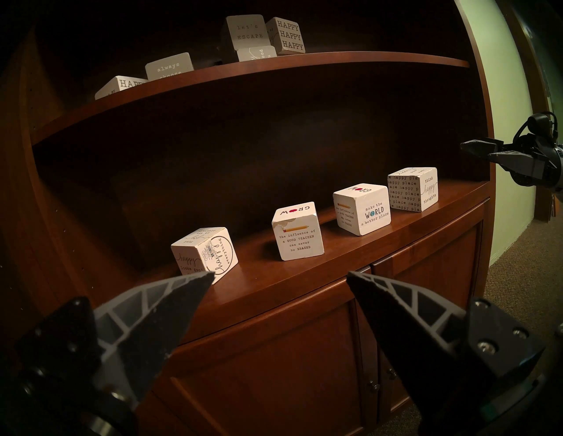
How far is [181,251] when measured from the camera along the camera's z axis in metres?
0.35

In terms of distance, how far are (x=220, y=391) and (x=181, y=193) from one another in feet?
1.43

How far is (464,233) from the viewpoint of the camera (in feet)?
1.46

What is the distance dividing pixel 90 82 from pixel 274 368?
28.55 inches

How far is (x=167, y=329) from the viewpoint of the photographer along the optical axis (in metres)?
0.08

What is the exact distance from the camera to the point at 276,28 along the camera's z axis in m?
0.38

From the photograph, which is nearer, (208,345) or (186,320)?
(186,320)

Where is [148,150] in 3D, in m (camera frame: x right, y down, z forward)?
(-0.312, -0.158, 0.476)

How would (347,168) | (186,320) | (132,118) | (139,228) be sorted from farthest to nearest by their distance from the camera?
(347,168) → (139,228) → (132,118) → (186,320)

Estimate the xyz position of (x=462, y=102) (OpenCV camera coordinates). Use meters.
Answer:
(0.469, -0.294, 0.453)

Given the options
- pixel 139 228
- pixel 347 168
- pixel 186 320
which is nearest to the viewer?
pixel 186 320

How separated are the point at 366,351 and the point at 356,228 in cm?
25.7

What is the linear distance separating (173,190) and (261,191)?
224 mm

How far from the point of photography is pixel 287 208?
16.01 inches

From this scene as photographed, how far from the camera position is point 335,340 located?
37.8cm

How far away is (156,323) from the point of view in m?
0.07

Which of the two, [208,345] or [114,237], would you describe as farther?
[114,237]

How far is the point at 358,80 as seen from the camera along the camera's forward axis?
0.43 m

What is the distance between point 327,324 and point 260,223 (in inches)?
12.81

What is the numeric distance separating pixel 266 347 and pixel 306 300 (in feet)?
0.35

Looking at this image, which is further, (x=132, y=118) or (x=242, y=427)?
(x=242, y=427)

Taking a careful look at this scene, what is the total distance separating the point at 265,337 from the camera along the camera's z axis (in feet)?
1.05

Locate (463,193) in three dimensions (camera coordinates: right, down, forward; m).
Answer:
(0.413, -0.053, 0.428)
